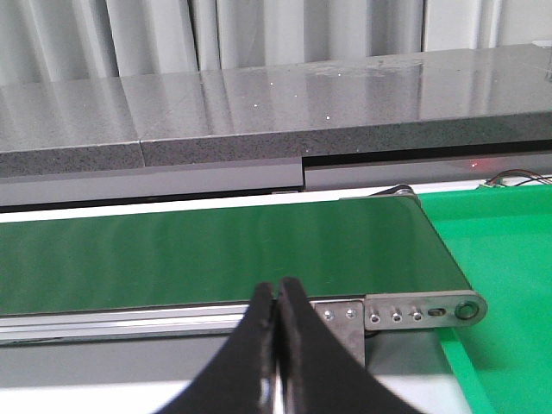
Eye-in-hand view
true distance the surface at (x=538, y=28) to the surface at (x=325, y=226) - 106.1 centimetres
the surface at (x=121, y=194) → the surface at (x=21, y=65) length - 84.5 centimetres
larger camera distance the surface at (x=325, y=226) or the surface at (x=121, y=194) - The surface at (x=121, y=194)
est. distance the surface at (x=110, y=182) to the surface at (x=536, y=284) - 54.5 centimetres
the surface at (x=110, y=182) depth - 63.0 centimetres
the surface at (x=536, y=284) distance from lens - 39.2 centimetres
sensor-to-surface at (x=538, y=28) distance - 110.1 centimetres
the surface at (x=285, y=382) distance from lens - 9.2 centimetres
